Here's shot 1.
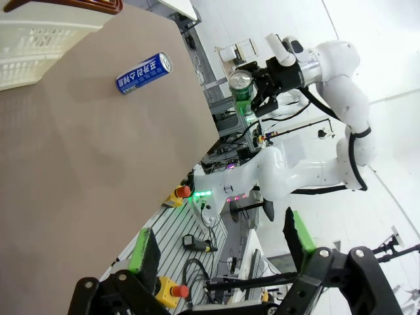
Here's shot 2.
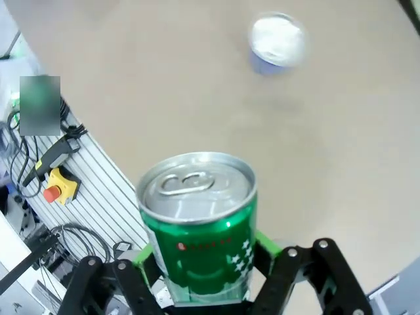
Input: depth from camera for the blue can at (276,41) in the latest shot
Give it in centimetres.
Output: Roughly 29.9 cm from the viewpoint.
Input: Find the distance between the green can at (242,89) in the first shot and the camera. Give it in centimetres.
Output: I'd say 50.6 cm.
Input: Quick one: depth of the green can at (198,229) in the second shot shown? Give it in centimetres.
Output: The depth is 8.7 cm.
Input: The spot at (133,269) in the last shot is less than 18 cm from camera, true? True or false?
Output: true
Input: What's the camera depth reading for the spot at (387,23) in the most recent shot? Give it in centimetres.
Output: About 25.6 cm.
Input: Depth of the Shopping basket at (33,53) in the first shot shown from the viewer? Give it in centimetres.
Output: 21.4 cm, roughly.
